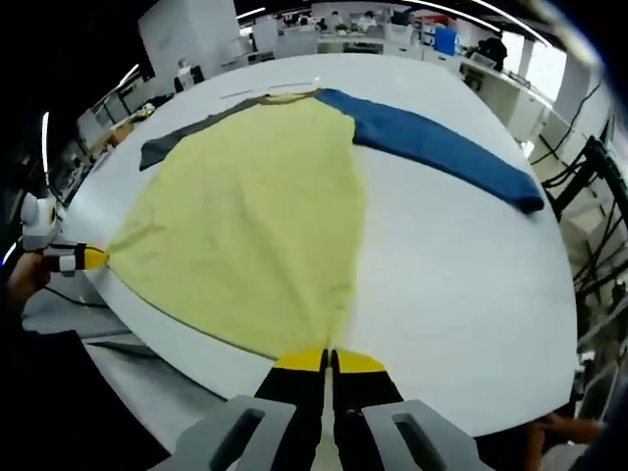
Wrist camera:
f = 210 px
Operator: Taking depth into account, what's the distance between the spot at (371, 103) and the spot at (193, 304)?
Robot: 37.1 centimeters
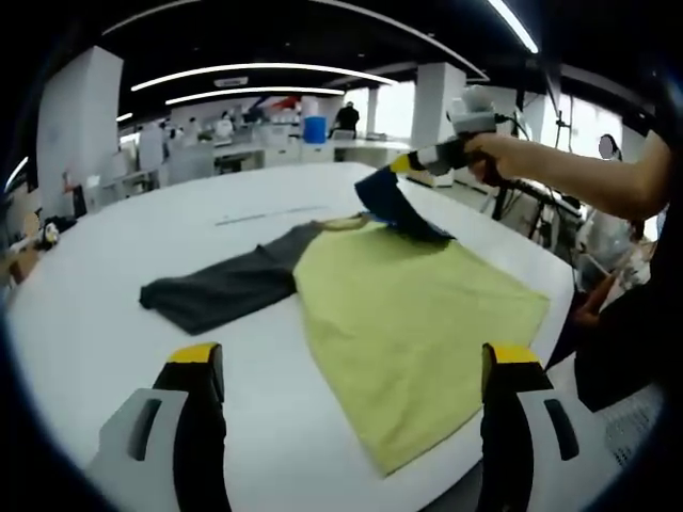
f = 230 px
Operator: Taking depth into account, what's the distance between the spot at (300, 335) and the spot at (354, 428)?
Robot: 11.5 centimeters
